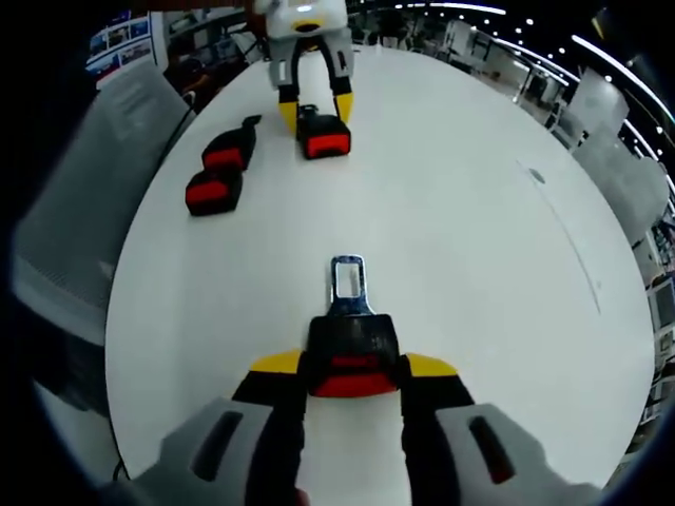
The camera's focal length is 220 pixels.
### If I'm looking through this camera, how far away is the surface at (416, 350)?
13.7 cm

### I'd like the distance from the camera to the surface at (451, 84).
53.9 cm

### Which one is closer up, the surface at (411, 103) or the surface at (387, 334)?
The surface at (387, 334)

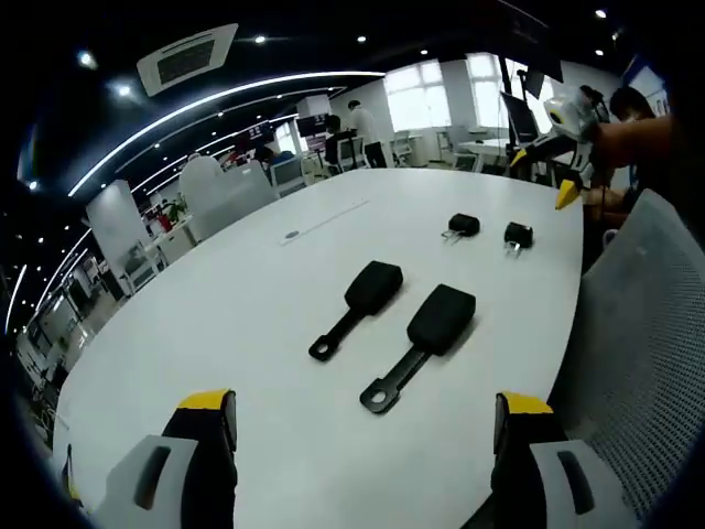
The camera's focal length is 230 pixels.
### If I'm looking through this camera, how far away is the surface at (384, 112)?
417.4 cm

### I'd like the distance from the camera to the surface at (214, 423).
6.4 cm

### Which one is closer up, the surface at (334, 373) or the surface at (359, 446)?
The surface at (359, 446)

